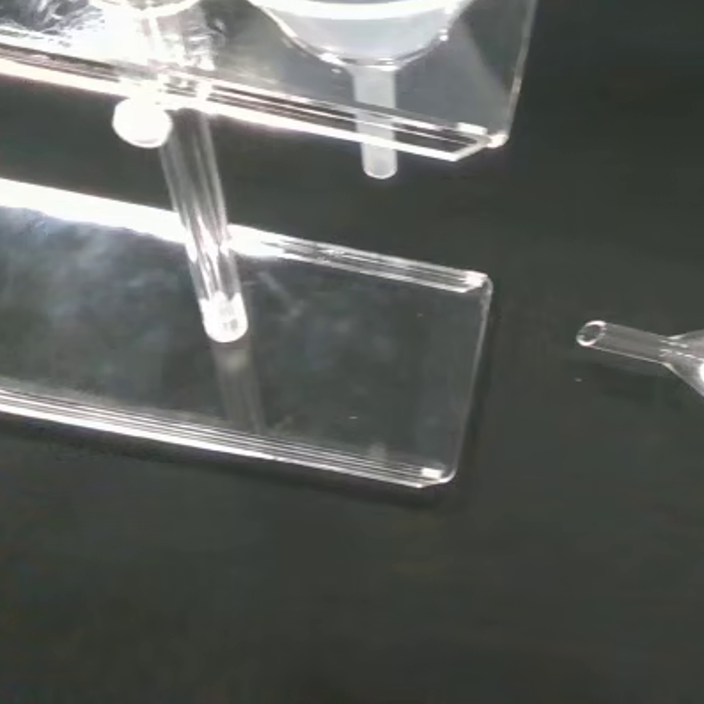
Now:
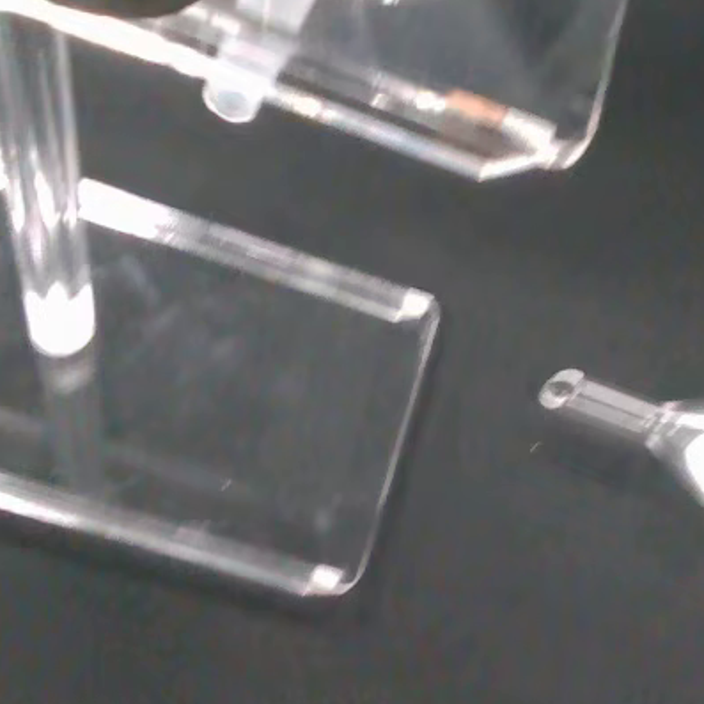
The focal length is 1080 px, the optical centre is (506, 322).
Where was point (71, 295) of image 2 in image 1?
[229, 298]
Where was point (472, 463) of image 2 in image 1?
[530, 391]
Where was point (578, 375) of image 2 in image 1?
[603, 321]
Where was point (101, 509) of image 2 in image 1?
[267, 443]
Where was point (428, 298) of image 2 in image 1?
[482, 277]
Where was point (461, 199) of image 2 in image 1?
[505, 200]
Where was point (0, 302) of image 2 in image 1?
[181, 314]
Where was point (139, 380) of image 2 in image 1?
[282, 354]
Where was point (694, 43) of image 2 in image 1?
[683, 56]
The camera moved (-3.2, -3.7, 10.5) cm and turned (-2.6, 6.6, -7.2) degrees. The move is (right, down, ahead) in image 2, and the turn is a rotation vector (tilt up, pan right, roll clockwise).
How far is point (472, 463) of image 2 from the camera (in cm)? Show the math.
Same point in image 1: (530, 391)
Lens distortion: small
With the camera's turn undone = (530, 391) rotated by (2.6, -6.6, 7.2) degrees = (400, 337)
Disparity in y = 337 - 463 = -126 px
Pixels from centre = 337 - 322 = 15 px
Depth = (focal length * move down - pixels from centre * move ahead) / disparity = (1080 * (-3.7) - 15 * 10.5) / (-126) = (-3996 - 157.5) / (-126) = -4153.5 / (-126) = 33.0 cm
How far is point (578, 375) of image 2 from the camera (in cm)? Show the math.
Same point in image 1: (603, 321)
Lens distortion: small
With the camera's turn undone = (603, 321) rotated by (2.6, -6.6, 7.2) degrees = (481, 276)
Disparity in y = 276 - 375 = -99 px
Pixels from centre = 276 - 322 = -46 px
Depth = (focal length * move down - pixels from centre * move ahead) / disparity = (1080 * (-3.7) - (-46) * 10.5) / (-99) = (-3996 - (-483)) / (-99) = -3513 / (-99) = 35.5 cm
